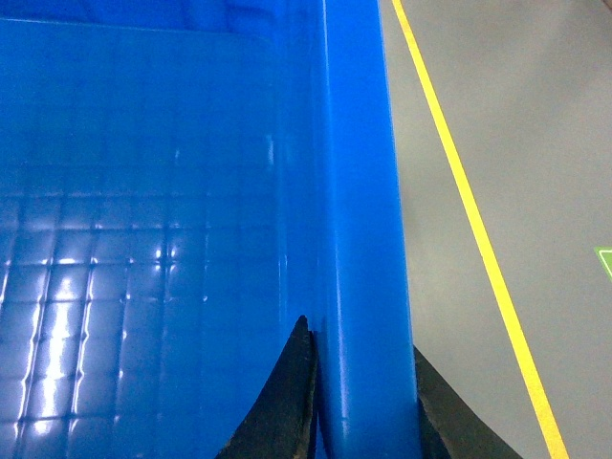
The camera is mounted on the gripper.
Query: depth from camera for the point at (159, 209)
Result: Estimated at 23.6 cm.
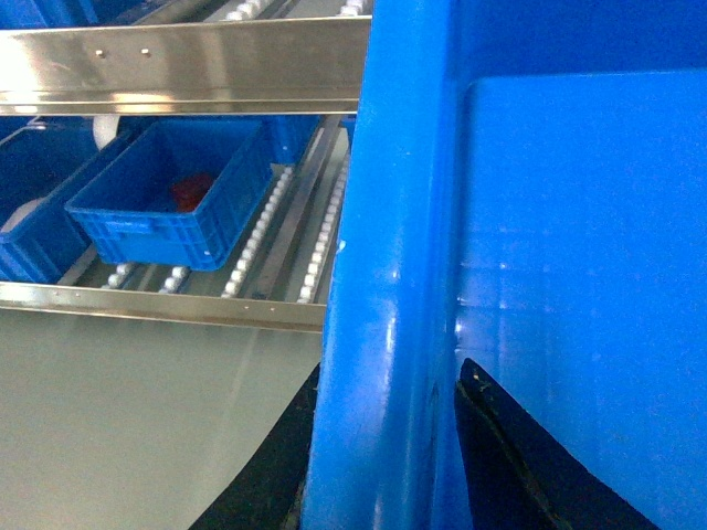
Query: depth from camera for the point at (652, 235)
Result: Estimated at 23.1 cm.
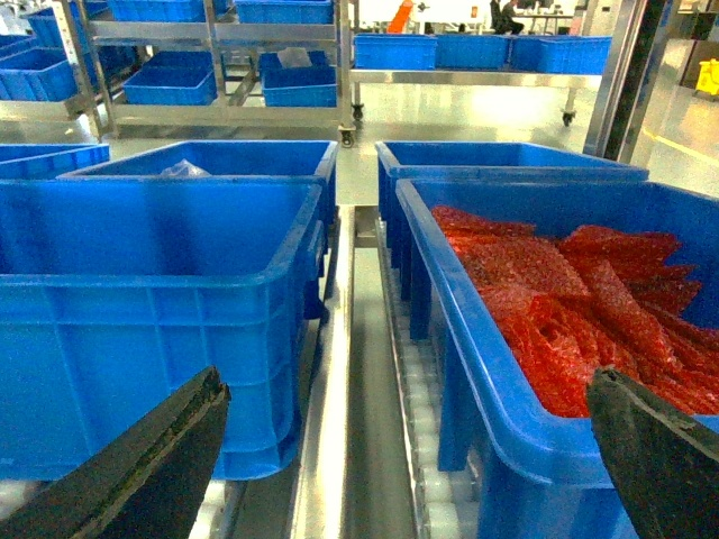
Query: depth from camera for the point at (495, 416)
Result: Estimated at 17.2 cm.
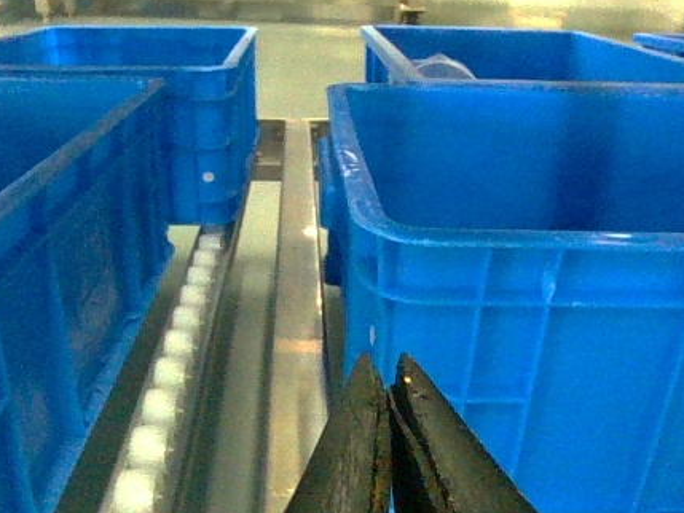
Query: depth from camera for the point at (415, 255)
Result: Estimated at 25.5 cm.
